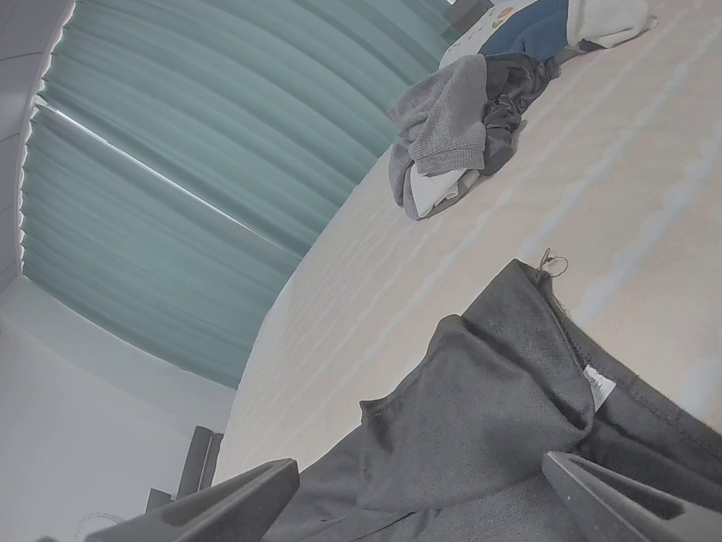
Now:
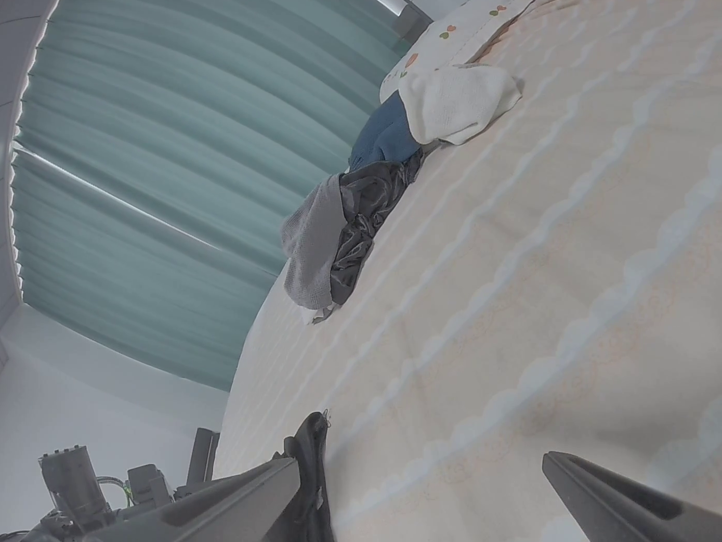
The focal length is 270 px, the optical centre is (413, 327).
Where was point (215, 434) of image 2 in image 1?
[215, 435]
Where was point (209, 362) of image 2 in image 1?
[215, 352]
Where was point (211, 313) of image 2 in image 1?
[223, 298]
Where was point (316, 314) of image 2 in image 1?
[451, 188]
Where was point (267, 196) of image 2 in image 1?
[301, 169]
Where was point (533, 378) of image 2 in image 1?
out of view
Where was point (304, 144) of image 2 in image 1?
[346, 118]
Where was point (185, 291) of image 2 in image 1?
[198, 270]
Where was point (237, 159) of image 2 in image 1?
[273, 127]
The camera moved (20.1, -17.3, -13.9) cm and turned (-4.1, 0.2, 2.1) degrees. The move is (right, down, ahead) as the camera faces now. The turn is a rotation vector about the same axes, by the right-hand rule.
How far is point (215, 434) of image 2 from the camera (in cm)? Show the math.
Match in image 1: (215, 435)
Lens distortion: too large to triangulate
Estimated depth: about 215.2 cm
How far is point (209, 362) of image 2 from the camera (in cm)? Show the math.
Match in image 1: (215, 352)
Lens distortion: too large to triangulate
Estimated depth: about 216.0 cm
